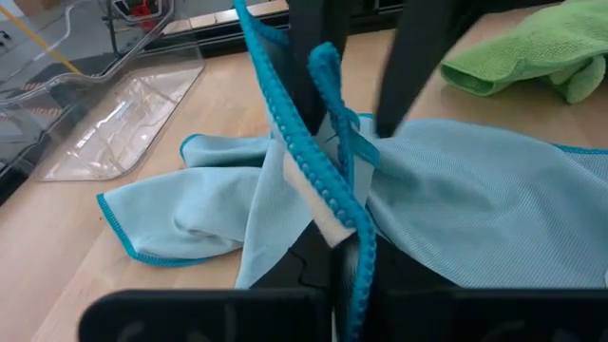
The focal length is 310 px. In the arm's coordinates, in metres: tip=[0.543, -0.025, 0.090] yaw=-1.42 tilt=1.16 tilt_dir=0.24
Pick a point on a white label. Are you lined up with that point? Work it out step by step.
White label: pixel (323, 205)
Going straight down, the gripper lands at: (334, 227)
Offset right in the image ~ 0.001 m
Offset up in the image ~ -0.016 m, after correcting for the viewing angle (in raw pixels, the point is above the landing spot)
Image right, in the arm's axes = (cos(yaw), sin(yaw)) = (cos(-1.42), sin(-1.42)) = (0.150, -0.989)
Image up, in the arm's axes = (-sin(yaw), cos(yaw)) = (0.989, 0.150)
Move = offset right * image right + offset up * image up = 0.001 * (0.150, -0.989) + (-0.016) * (0.989, 0.150) = (-0.016, -0.003) m
Target = tip + move = (0.543, -0.025) + (-0.016, -0.003) = (0.527, -0.028) m
Length of the move = sqrt((-0.016)**2 + (-0.003)**2) = 0.016 m
Lined up (within 0.02 m)? 0.016 < 0.02, so yes
